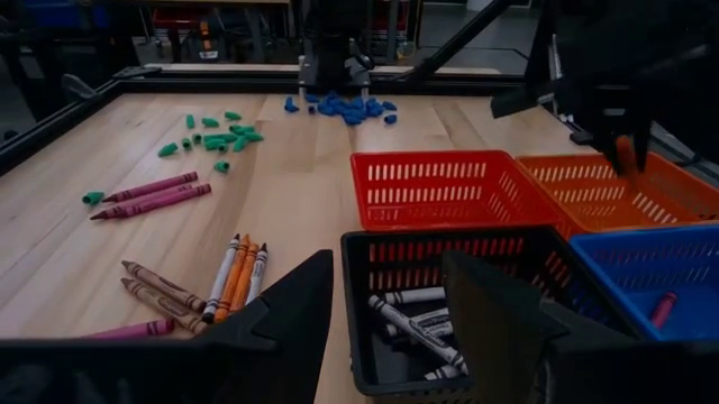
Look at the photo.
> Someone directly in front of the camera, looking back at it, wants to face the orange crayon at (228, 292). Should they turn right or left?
Right
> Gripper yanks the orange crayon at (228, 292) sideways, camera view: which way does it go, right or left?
Right
